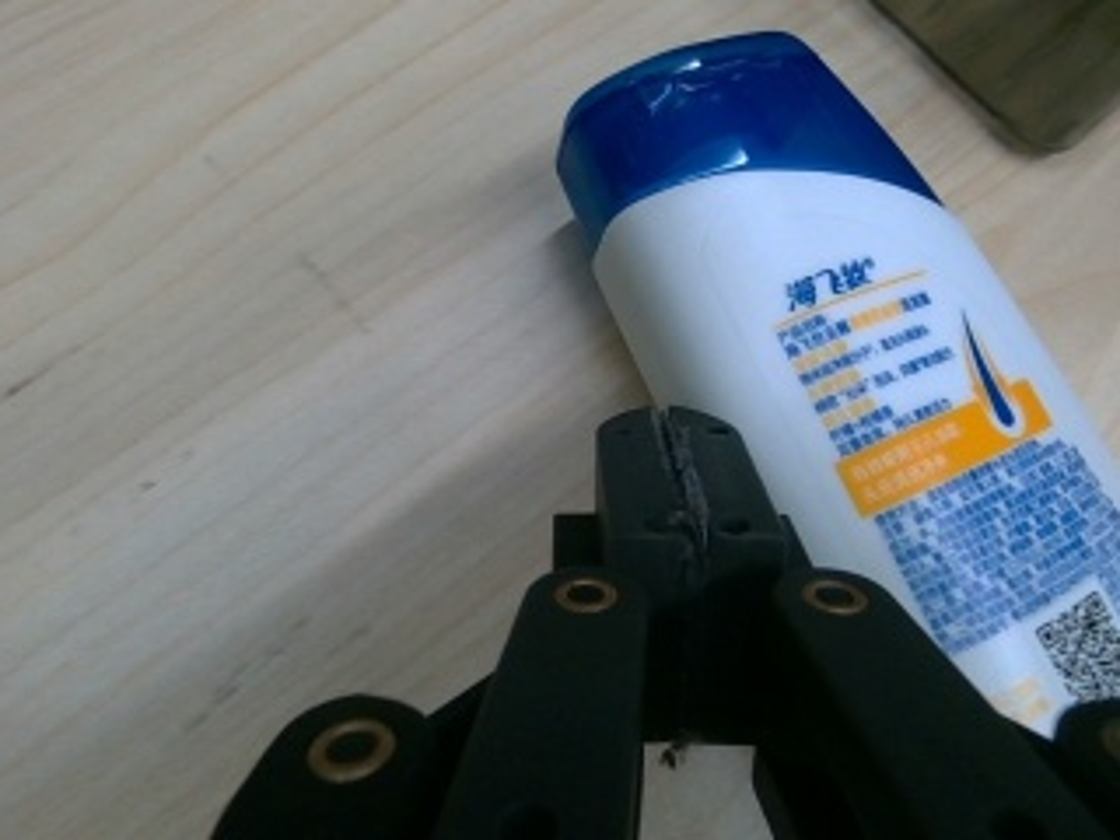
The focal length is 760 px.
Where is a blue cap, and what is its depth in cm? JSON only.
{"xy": [733, 106], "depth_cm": 11.6}
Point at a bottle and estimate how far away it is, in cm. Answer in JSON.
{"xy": [820, 320], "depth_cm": 10.8}
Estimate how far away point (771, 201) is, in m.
0.11
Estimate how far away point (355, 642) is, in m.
0.11
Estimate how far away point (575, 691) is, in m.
0.06
